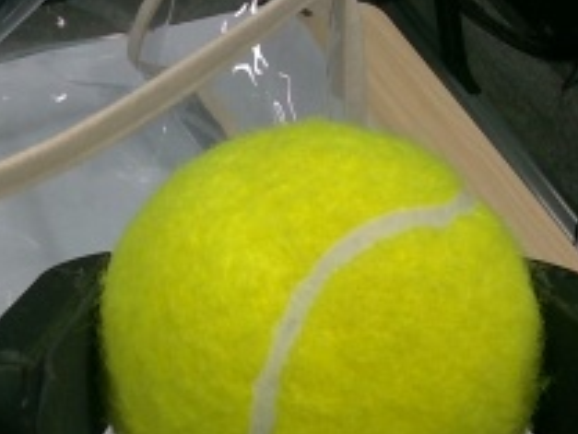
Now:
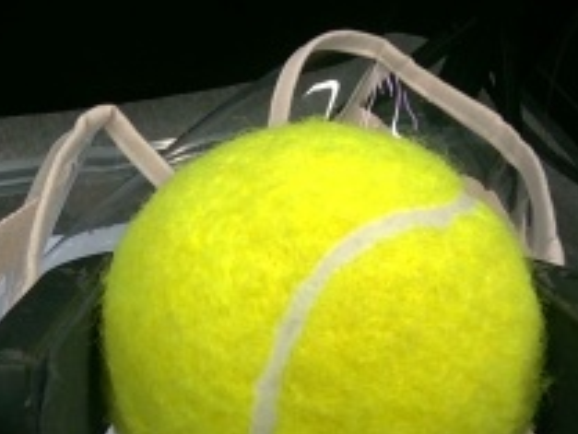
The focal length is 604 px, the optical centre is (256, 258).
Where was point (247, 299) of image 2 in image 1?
moved
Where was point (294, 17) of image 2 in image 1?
out of view
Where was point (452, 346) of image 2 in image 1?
moved
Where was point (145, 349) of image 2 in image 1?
moved
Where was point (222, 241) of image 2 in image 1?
moved
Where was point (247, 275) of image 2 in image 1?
moved
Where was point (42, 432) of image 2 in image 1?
on the gripper
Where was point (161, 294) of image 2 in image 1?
moved
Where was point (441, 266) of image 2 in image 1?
moved
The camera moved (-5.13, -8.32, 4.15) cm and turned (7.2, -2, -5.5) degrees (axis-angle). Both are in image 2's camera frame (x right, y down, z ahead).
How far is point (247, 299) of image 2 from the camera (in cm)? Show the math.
In image 1: it moved, so can't triangulate
Estimated depth ~ 7.0 cm
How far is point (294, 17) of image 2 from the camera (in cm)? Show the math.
In image 1: out of view, so can't triangulate
Estimated depth ~ 136.7 cm
